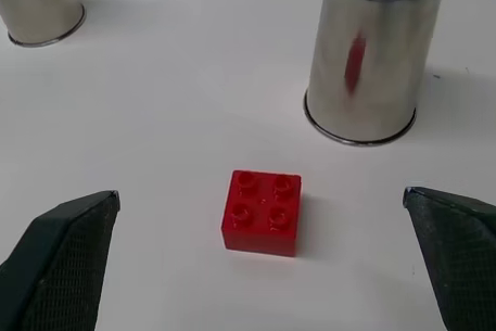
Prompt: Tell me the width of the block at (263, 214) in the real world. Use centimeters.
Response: About 3.0 cm.

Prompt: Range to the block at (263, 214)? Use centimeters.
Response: Looks like 17.4 cm.

